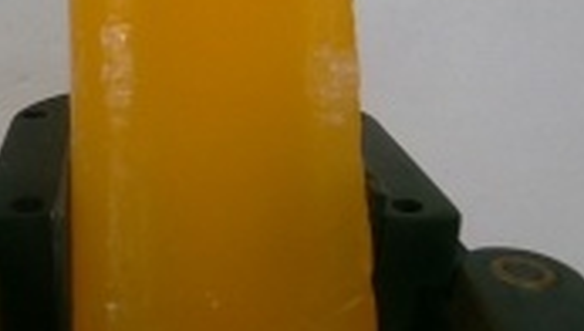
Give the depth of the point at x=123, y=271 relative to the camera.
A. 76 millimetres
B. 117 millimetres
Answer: A.
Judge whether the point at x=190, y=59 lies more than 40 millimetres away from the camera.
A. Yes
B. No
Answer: A.
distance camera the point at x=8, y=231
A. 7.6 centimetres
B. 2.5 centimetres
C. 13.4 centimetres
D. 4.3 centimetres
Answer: A.
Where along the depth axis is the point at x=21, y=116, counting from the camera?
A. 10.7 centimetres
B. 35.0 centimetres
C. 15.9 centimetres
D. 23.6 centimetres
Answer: A.
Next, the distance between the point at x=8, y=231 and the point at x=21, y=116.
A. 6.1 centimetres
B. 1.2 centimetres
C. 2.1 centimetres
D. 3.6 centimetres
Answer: D.
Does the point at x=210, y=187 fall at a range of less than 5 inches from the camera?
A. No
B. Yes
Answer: B.
